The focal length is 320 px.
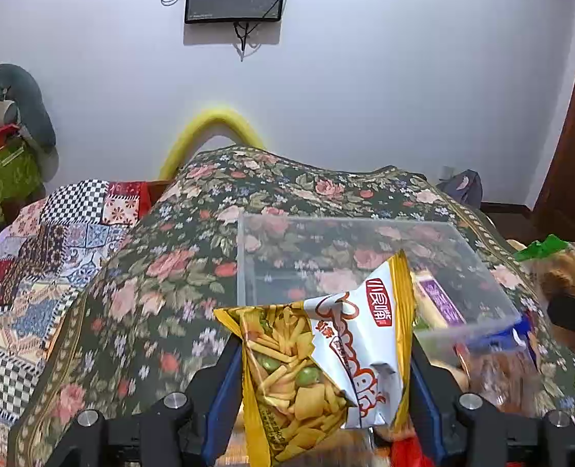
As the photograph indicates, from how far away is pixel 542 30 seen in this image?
1.118m

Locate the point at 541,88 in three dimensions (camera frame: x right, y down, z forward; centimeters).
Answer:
(154.2, -97.5, 134.4)

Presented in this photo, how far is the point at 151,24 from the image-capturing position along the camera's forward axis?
1.052m

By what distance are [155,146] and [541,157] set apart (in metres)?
2.397

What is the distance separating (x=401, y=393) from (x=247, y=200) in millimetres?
436

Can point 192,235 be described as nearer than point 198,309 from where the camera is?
No

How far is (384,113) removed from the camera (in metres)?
1.427

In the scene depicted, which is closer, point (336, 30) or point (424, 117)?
point (336, 30)

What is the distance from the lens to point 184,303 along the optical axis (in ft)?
1.019

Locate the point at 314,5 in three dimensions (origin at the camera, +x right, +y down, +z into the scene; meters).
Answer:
(0.080, -0.994, 1.103)

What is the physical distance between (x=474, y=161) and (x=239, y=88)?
138.9 cm

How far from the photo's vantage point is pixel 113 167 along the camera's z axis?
4.490 feet

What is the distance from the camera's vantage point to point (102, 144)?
51.08 inches

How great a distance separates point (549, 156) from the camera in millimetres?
1571

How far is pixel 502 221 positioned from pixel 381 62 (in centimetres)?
135.5

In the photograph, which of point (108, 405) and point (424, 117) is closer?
point (108, 405)

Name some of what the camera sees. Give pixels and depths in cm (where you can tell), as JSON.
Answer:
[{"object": "patchwork-covered seat", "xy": [17, 277]}, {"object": "floral tablecloth", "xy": [144, 287], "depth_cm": 33.4}, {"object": "clear plastic box", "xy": [354, 256]}]

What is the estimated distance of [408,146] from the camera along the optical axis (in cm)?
154.3
